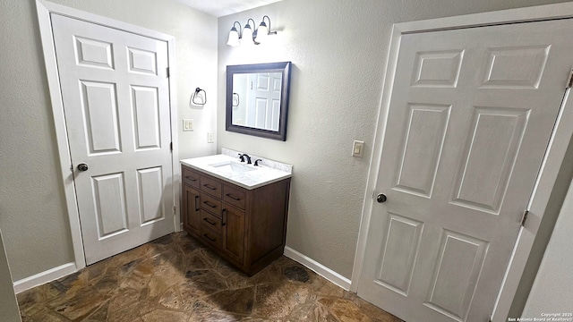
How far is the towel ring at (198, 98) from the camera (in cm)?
249.4
